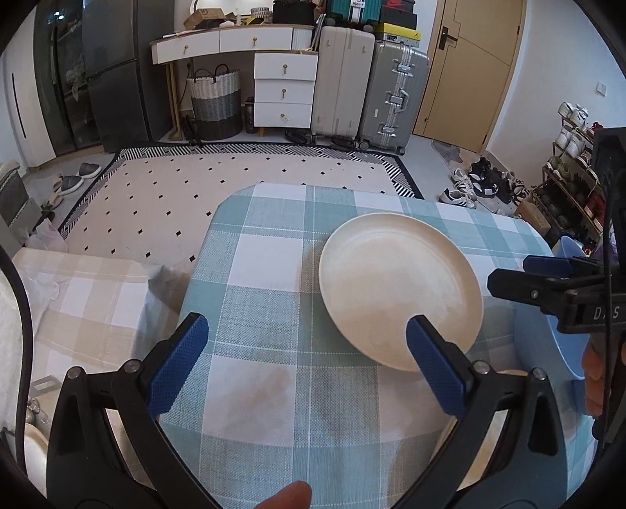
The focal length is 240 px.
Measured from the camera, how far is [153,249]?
3.213ft

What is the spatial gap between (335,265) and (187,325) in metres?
0.241

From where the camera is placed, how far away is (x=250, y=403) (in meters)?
0.203

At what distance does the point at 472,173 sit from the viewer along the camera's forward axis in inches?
68.52

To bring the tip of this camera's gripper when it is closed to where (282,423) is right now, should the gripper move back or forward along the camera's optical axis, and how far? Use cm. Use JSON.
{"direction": "forward", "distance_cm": 6.2}

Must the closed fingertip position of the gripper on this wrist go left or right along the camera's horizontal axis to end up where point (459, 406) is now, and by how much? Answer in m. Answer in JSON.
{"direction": "right", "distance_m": 0.055}

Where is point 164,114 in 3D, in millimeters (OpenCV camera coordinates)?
(-1260, -1154, 1595)

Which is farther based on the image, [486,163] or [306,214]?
[486,163]

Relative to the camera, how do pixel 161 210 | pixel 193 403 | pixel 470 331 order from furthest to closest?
pixel 161 210, pixel 470 331, pixel 193 403

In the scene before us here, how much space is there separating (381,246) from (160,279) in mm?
433

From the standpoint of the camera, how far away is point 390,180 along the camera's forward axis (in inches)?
57.89

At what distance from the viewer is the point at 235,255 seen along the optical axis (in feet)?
1.068

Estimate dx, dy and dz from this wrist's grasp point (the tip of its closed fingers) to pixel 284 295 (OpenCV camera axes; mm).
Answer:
(-29, 26, 164)

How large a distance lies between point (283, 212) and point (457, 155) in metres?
2.483

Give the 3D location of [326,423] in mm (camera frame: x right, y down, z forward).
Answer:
(19, 182, 197)

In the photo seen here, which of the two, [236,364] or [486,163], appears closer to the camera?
[236,364]

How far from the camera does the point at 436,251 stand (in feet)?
1.142

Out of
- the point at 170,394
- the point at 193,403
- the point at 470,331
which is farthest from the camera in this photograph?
the point at 470,331

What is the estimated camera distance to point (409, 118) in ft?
5.078

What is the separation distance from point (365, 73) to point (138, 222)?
1719 millimetres

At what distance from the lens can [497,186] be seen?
1622 millimetres

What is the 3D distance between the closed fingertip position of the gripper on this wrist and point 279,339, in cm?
14.6

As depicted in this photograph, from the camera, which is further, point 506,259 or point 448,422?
point 506,259

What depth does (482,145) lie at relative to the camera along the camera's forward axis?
220.8cm

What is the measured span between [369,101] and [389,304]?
1664mm

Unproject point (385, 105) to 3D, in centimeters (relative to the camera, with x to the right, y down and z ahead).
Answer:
(57.2, -103.2, 148.6)

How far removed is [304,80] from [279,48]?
1.046 feet
